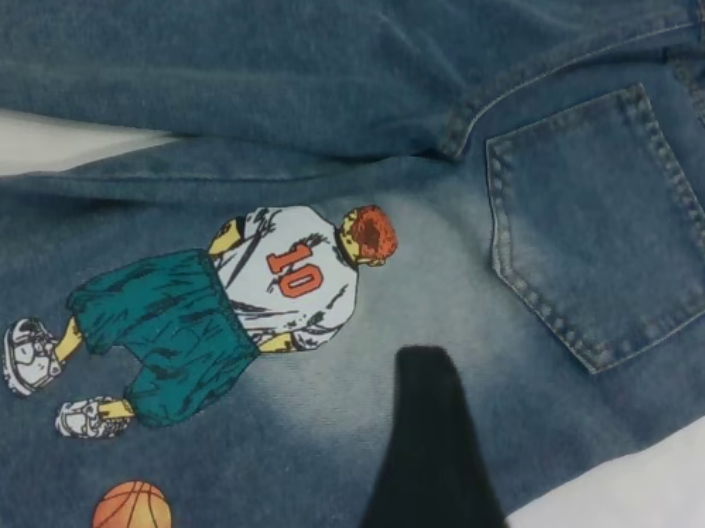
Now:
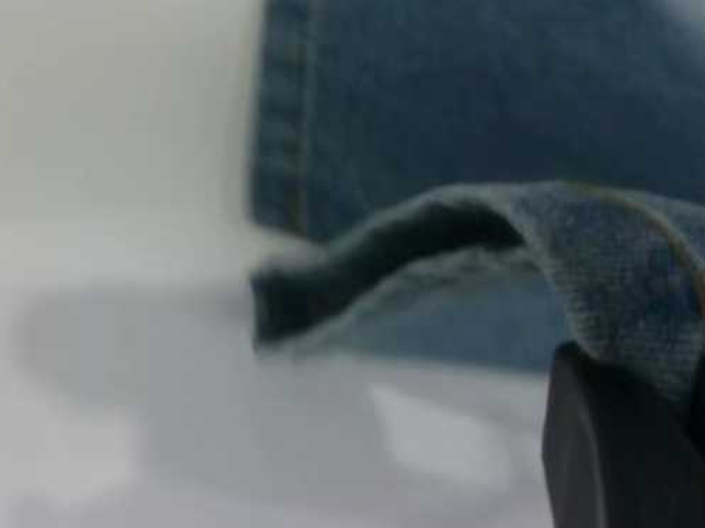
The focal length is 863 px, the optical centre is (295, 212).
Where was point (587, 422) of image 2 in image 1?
on the gripper
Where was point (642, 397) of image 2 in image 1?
on the gripper
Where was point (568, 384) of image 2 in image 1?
on the gripper
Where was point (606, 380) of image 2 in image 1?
on the gripper
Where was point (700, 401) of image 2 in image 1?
on the gripper
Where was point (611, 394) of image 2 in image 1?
on the gripper
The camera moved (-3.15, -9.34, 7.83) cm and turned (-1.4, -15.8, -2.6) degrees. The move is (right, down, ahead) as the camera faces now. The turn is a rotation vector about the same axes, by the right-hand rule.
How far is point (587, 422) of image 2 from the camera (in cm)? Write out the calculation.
In image 1: it moves with the camera, so can't triangulate
Depth by eye ≈ 10.4 cm
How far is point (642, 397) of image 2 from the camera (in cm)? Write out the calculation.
In image 1: it moves with the camera, so can't triangulate
Depth by eye ≈ 10.8 cm
